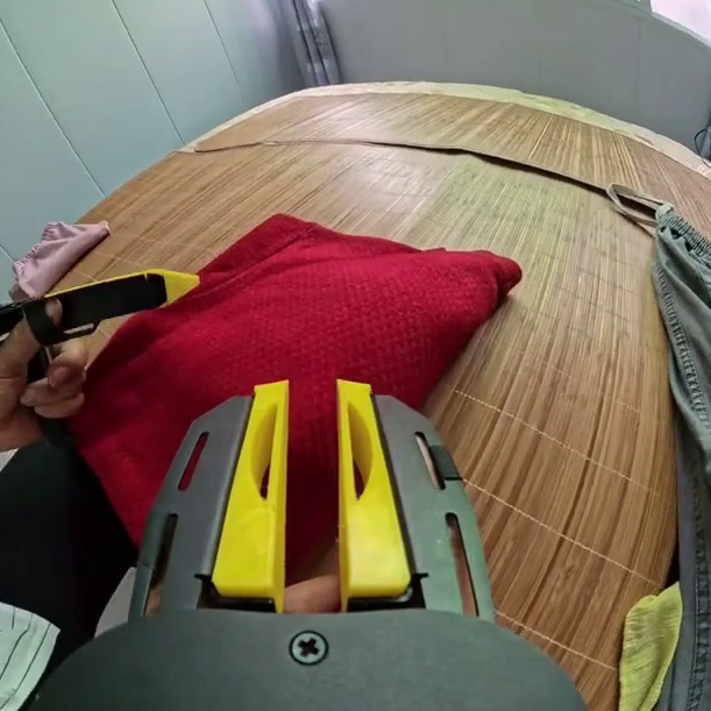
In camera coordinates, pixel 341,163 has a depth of 63 centimeters.
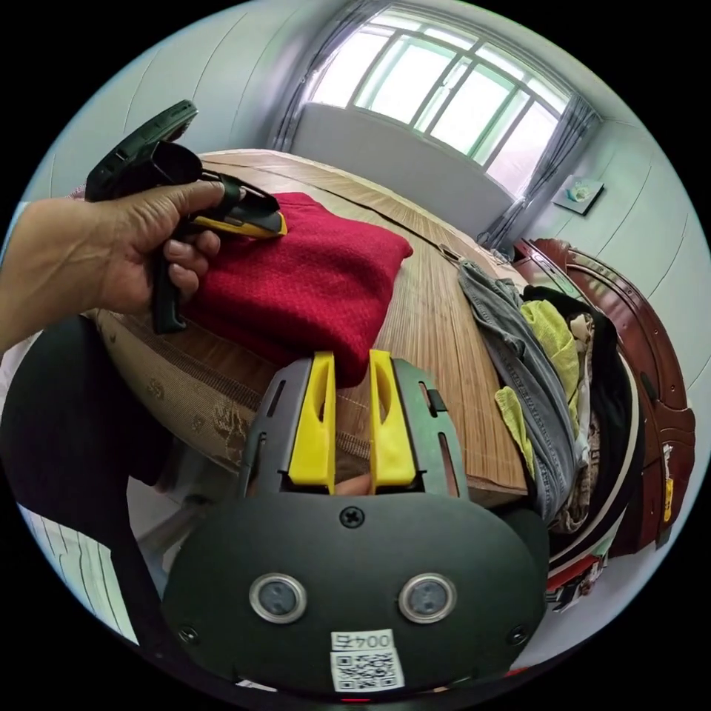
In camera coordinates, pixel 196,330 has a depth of 17 centimeters.
